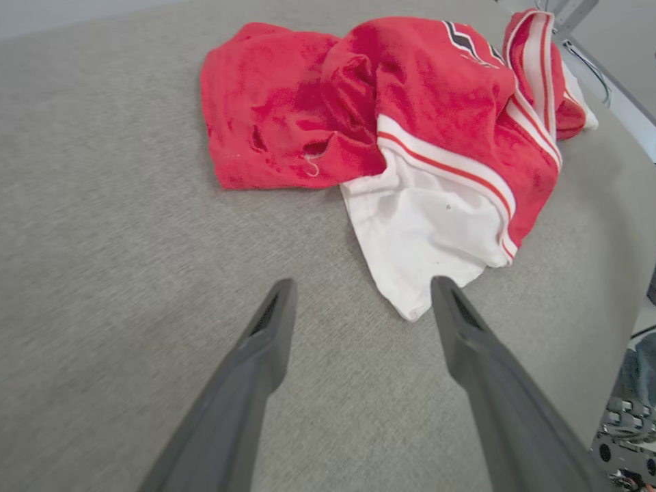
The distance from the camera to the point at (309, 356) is 18.5cm.
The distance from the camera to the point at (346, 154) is 22.8cm.
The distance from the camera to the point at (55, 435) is 14.7cm.
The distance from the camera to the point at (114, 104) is 22.4cm.
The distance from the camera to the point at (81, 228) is 18.4cm.
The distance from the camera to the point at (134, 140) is 21.4cm.
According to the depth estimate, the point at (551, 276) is 27.1cm from the camera.
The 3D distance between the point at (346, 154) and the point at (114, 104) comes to 15.0cm.
